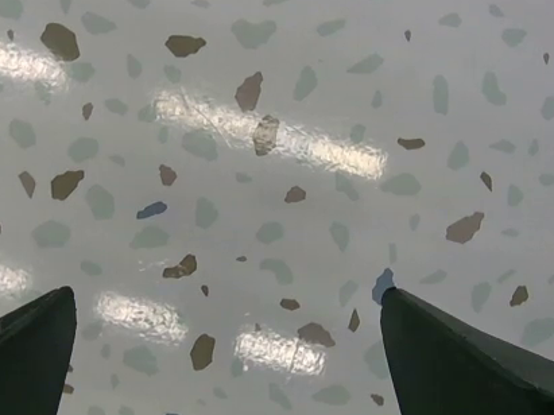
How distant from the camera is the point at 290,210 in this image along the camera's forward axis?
0.917ft

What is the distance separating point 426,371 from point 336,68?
191mm

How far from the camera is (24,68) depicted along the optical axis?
260 millimetres

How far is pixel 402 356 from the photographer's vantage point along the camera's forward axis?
134 millimetres

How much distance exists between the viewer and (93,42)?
10.36 inches

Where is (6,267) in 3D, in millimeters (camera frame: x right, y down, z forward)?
(-143, 31, 266)

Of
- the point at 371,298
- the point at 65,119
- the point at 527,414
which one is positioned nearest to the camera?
the point at 527,414

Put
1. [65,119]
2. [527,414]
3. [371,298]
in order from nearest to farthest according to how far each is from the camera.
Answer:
[527,414], [65,119], [371,298]

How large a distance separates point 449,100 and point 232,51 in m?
0.11

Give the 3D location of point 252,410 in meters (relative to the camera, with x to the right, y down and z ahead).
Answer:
(-0.013, 0.111, 0.285)

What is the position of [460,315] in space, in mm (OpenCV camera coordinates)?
(99, 59, 293)

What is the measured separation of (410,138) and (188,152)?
0.12m

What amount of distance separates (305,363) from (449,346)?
0.19 m

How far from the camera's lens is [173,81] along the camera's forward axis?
26.9cm

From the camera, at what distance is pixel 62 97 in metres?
0.26

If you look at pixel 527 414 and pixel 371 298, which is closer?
pixel 527 414

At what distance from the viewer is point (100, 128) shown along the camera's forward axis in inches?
10.49

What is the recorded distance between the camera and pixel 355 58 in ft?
0.91

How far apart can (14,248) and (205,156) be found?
11.1 cm

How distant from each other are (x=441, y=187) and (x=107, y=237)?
177 millimetres

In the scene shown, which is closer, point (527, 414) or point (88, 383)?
point (527, 414)

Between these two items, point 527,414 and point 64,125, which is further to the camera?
point 64,125

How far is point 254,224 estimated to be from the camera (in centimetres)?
27.8
